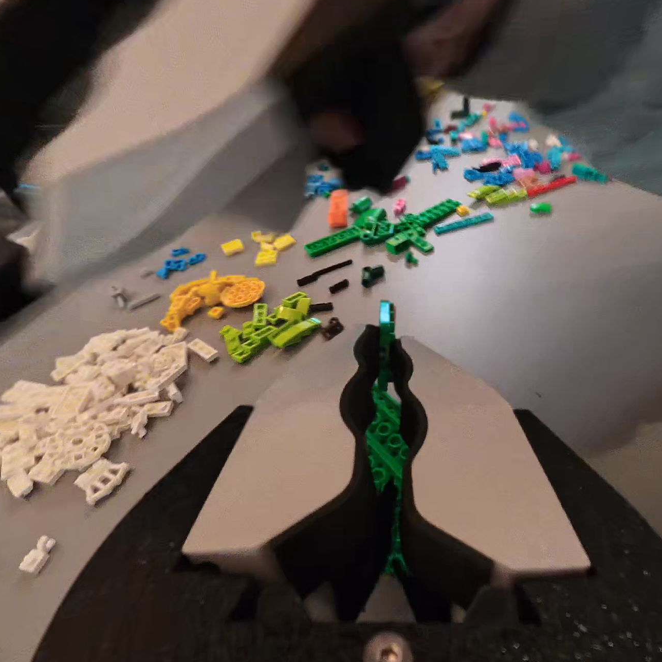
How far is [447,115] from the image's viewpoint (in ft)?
1.784

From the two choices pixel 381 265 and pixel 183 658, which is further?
pixel 381 265

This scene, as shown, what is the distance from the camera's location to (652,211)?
288mm

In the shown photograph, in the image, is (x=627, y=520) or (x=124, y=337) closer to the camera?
(x=627, y=520)

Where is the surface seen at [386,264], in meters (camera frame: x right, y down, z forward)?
(0.044, -0.048, 0.312)

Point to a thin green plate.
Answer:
[386, 403]

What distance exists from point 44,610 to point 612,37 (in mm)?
297

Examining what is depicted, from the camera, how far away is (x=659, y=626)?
1.85 inches

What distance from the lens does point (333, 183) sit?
432 millimetres

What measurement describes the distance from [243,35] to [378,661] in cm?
9.6

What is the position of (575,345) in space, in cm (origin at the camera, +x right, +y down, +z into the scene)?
(13.4, 0.8, 21.0)

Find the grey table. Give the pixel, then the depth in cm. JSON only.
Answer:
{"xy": [585, 304], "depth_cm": 23.2}

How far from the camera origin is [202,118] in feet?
0.247

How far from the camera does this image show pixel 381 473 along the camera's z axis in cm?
15.4

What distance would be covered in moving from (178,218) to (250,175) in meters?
0.016

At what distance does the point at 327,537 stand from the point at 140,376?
0.231 metres

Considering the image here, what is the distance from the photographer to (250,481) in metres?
0.076

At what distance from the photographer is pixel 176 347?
28.3cm
